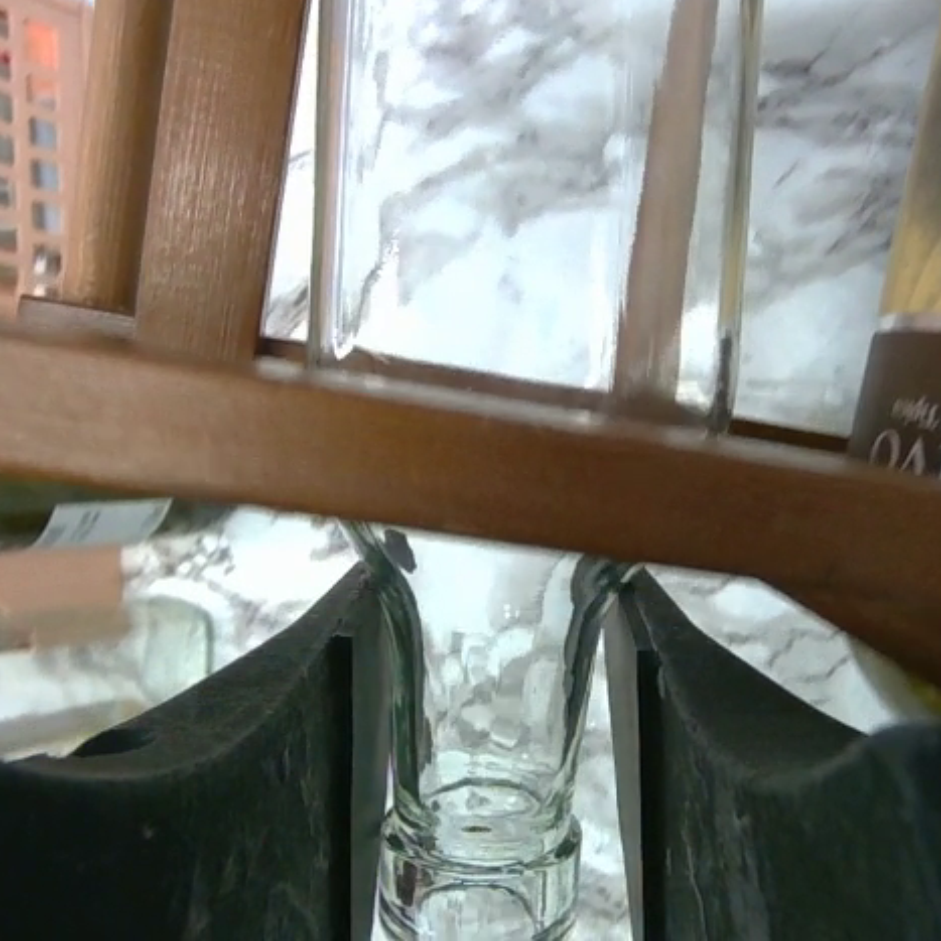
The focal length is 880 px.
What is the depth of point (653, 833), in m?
0.09
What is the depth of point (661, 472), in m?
0.08
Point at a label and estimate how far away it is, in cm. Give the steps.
Pixel: (105, 522)
Edge pixels: (48, 527), (164, 519)
Size in pixels = √((164 − 48)² + (527 − 519)²) = 116 px
Real size ≈ 4.2 cm
Depth = focal length × real size ÷ size in pixels = 880 × 4.2 ÷ 116 = 31.9 cm
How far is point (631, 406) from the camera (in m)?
0.12
